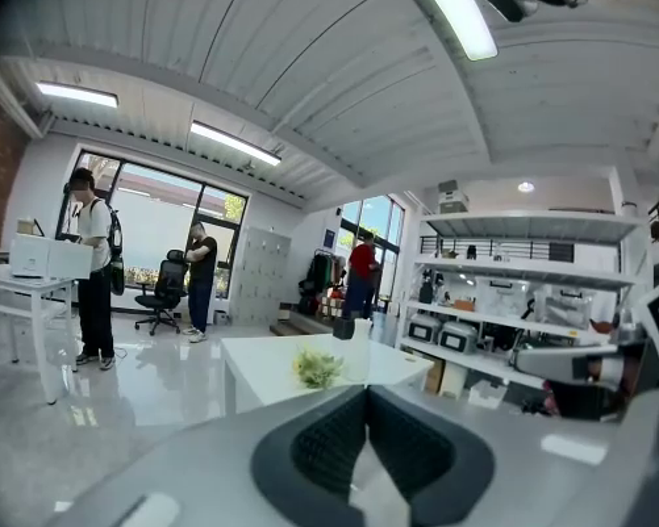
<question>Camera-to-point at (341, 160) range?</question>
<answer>It's 285 cm away.</answer>
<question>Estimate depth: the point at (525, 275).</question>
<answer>Looks like 120 cm.</answer>
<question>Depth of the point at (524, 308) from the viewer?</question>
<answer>100 cm or so.</answer>
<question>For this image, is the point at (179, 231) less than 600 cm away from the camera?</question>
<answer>yep</answer>
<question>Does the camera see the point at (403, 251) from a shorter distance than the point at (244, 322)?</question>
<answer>nope</answer>
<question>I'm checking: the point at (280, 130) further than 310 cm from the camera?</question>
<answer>nope</answer>
